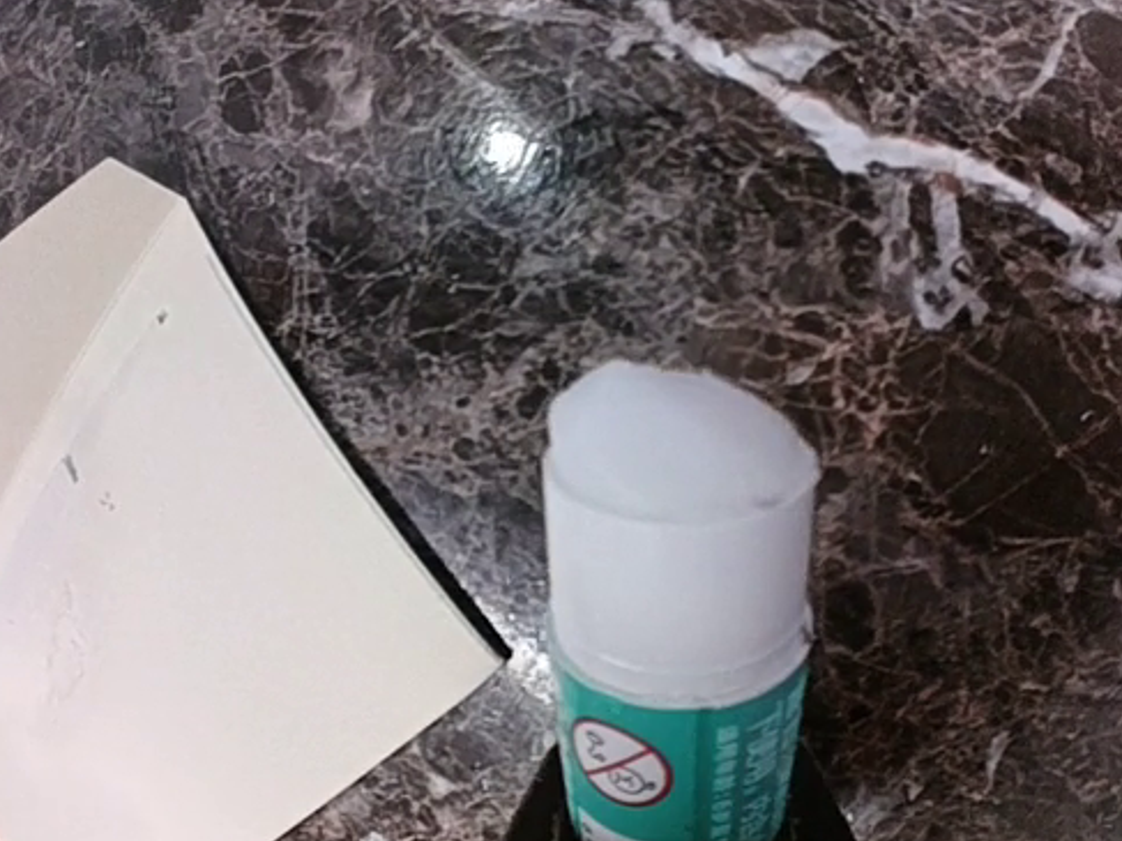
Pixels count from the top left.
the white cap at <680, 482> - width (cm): 2.0
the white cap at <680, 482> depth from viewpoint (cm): 5.4
